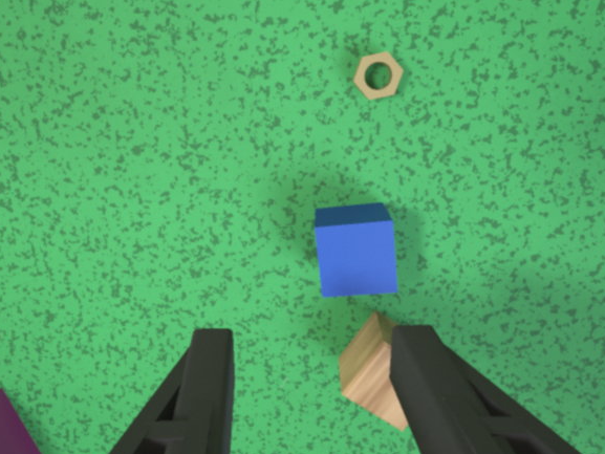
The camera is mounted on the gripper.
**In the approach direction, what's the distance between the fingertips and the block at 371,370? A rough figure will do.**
Roughly 2 in.

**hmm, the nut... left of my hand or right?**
Right.

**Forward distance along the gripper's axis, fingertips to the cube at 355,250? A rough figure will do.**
Roughly 2 in.

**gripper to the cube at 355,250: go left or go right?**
Right.

